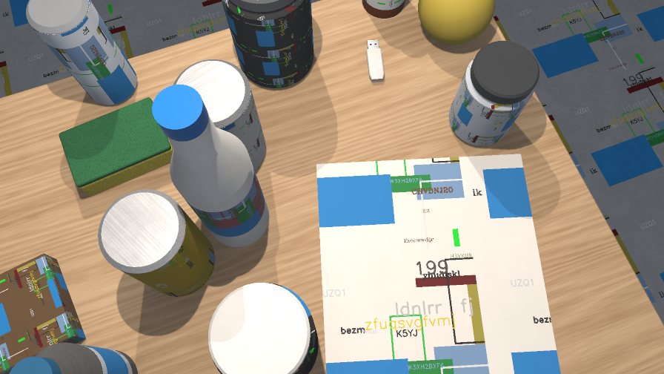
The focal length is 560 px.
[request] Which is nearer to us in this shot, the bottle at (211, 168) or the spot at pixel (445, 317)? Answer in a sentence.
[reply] Depth-wise, of the bottle at (211, 168) and the spot at pixel (445, 317), the nearer is the bottle at (211, 168).
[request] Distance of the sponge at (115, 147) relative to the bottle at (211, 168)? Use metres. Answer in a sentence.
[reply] In the real scene, the bottle at (211, 168) and the sponge at (115, 147) are separated by 0.203 m, point to point.
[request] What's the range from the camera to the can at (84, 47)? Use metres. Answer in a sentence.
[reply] From the viewpoint of this photo, the can at (84, 47) is 0.493 m away.
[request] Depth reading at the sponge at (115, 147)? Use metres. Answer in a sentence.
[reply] Judging by eye, the sponge at (115, 147) is 0.538 m from the camera.
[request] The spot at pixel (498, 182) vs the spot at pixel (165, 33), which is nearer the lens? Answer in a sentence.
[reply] Of the spot at pixel (498, 182) and the spot at pixel (165, 33), the camera is closer to the spot at pixel (498, 182).
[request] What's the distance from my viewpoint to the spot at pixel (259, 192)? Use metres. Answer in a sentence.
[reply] The spot at pixel (259, 192) lies at roughly 0.471 m from the camera.
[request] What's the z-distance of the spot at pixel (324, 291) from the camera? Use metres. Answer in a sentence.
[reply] In this image, the depth of the spot at pixel (324, 291) is roughly 0.523 m.
